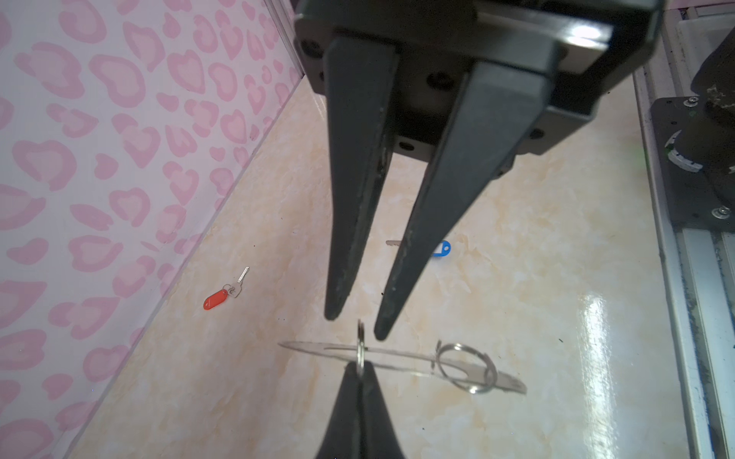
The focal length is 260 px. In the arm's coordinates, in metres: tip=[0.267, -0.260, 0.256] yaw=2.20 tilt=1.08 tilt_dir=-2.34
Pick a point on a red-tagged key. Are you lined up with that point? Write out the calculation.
Red-tagged key: pixel (220, 295)
Where the gripper would land, going straight down: (423, 399)
Offset right in the picture: about -0.325 m
Offset up in the picture: about 0.151 m
Picture right, in the arm's axes = (cos(yaw), sin(yaw)) = (cos(2.20), sin(2.20)) = (-0.589, 0.808)
Picture up, in the arm's axes = (-sin(yaw), cos(yaw)) = (-0.808, -0.589)
Move = offset right * picture right + offset up * picture up = -0.325 * (-0.589, 0.808) + 0.151 * (-0.808, -0.589) = (0.069, -0.352) m
Target = tip + move = (0.267, -0.260) + (0.069, -0.352) = (0.336, -0.612) m
Distance to move = sqrt(0.069^2 + (-0.352)^2) = 0.359 m
Lined up (within 0.02 m)? 0.359 >= 0.02, so no
